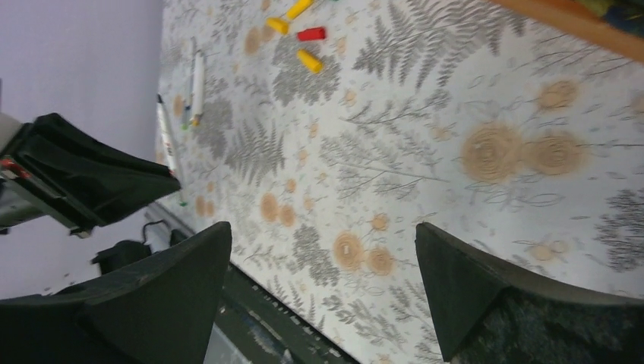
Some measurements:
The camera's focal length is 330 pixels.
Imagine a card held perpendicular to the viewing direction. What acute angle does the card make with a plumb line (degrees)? 45°.
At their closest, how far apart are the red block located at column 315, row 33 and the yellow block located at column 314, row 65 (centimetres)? 1.3 centimeters.
